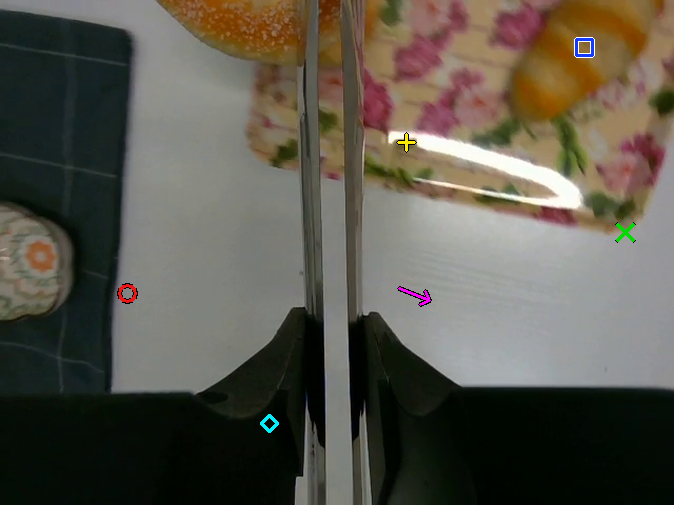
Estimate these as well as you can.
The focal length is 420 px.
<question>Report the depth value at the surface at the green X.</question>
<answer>31.2 cm</answer>
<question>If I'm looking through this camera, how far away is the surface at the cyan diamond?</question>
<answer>4.6 cm</answer>
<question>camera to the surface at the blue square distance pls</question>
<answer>25.9 cm</answer>
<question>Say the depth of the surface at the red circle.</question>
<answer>36.5 cm</answer>
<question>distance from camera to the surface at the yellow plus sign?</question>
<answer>31.3 cm</answer>
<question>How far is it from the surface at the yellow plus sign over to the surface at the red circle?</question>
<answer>27.3 cm</answer>
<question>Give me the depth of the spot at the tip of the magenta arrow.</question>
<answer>33.8 cm</answer>
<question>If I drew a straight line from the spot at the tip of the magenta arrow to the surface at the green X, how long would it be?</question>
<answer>15.7 cm</answer>
